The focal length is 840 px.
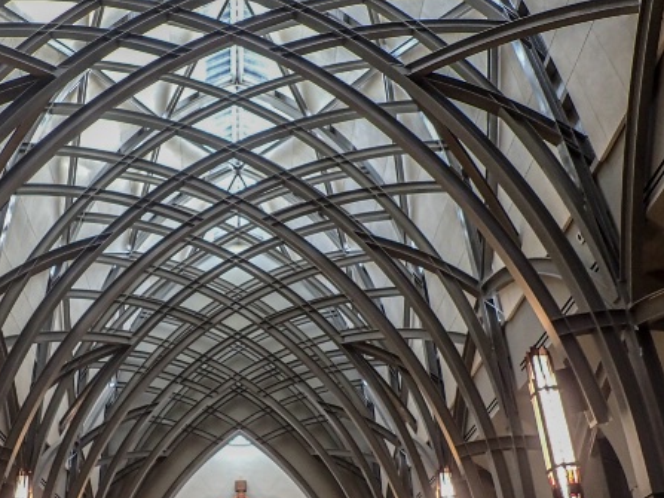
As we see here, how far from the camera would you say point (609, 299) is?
52.9 ft

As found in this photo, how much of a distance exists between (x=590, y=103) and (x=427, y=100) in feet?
9.75

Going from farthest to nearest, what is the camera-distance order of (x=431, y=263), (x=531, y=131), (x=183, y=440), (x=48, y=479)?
1. (x=183, y=440)
2. (x=48, y=479)
3. (x=431, y=263)
4. (x=531, y=131)

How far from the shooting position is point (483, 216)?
58.8ft

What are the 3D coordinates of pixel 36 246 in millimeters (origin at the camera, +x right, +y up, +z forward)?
(-8754, 112, 24255)

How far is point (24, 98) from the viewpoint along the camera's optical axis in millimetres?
16254

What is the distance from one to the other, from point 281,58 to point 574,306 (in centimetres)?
851

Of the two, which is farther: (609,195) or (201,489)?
(201,489)

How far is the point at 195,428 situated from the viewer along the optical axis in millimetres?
42050

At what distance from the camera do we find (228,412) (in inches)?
1659

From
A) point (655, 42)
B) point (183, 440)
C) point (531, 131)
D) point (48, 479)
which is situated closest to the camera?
point (655, 42)

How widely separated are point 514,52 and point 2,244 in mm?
13749

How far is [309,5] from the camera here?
19.0m

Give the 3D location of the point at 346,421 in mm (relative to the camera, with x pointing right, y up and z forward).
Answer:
(698, -8249, 40090)

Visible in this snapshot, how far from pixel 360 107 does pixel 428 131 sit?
5064 millimetres

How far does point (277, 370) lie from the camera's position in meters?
37.1

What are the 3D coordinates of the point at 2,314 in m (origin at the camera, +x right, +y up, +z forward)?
(-8.59, -1.68, 21.12)

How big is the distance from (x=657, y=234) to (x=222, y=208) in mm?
13387

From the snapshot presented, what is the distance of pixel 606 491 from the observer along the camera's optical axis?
57.7 feet

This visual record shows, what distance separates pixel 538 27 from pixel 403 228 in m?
9.82

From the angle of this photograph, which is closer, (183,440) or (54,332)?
(54,332)

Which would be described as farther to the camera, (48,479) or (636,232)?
(48,479)

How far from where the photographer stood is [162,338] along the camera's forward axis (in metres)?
36.2
